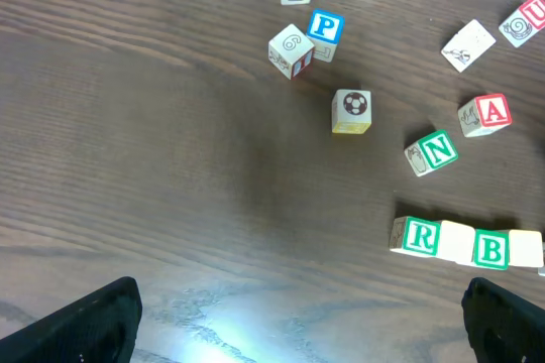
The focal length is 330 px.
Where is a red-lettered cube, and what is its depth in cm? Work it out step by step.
Pixel: (483, 115)
Edges: (478, 97), (489, 133)
Apparent size = √((489 - 478)² + (133 - 97)²) = 38 px
Real size ≈ 3.4 cm
Distance from the camera = focal length × real size / apparent size = 330 × 3.4 / 38 = 29.5 cm
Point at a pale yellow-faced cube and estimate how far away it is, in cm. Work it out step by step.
Pixel: (351, 100)
Edges: (351, 90), (351, 133)
Apparent size = 133 - 90 = 43 px
Real size ≈ 3.8 cm
Distance from the camera = focal length × real size / apparent size = 330 × 3.8 / 43 = 29.2 cm
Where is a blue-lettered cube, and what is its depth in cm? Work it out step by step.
Pixel: (327, 23)
Edges: (307, 30), (339, 40)
Apparent size = √((339 - 307)² + (40 - 30)²) = 34 px
Real size ≈ 3.0 cm
Distance from the camera = focal length × real size / apparent size = 330 × 3.0 / 34 = 29.1 cm
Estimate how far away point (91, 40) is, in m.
0.31
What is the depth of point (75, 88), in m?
0.30
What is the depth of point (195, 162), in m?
0.29
